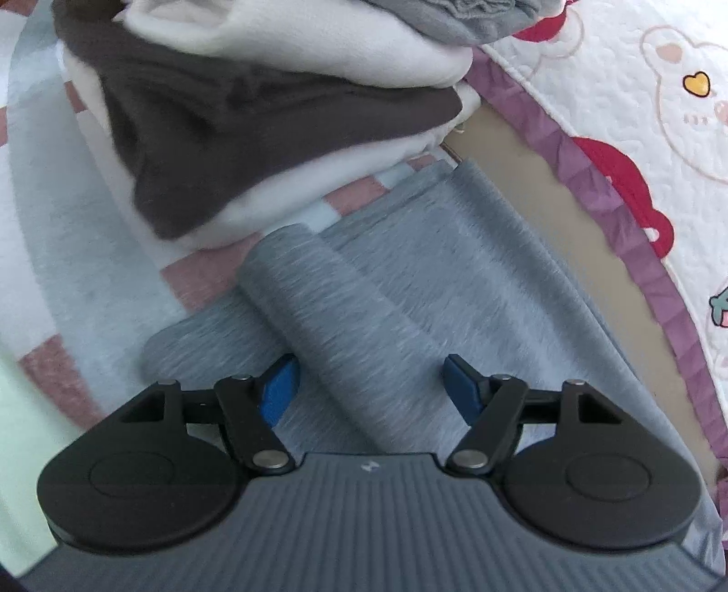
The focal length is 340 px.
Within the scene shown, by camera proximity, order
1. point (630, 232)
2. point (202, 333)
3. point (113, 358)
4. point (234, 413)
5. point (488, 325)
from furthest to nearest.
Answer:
point (630, 232), point (488, 325), point (202, 333), point (113, 358), point (234, 413)

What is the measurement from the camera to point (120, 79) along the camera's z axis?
9.0cm

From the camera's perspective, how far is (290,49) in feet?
0.328

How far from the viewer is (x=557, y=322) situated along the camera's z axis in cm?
23.9

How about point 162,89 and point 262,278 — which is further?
point 262,278

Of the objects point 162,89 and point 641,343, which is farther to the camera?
point 641,343

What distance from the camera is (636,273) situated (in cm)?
33.2

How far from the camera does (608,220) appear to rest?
32.8cm

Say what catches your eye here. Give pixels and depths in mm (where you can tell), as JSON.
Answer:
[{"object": "bear-print quilt", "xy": [660, 114]}, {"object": "grey-blue garment", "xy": [455, 283], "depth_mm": 222}, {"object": "long folded strip", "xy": [319, 296], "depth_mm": 141}]

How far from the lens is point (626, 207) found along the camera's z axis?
1.013 ft

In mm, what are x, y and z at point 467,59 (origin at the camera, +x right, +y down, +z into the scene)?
(83, -185, 231)

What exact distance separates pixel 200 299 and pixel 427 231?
0.524 ft

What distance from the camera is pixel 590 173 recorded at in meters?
0.317

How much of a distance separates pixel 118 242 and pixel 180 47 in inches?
3.70

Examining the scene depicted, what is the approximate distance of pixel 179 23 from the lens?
0.078m

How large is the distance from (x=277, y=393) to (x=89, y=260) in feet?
0.351

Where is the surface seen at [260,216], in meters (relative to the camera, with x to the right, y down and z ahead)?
(-0.055, -0.033, 0.165)

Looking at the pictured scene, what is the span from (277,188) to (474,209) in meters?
0.176
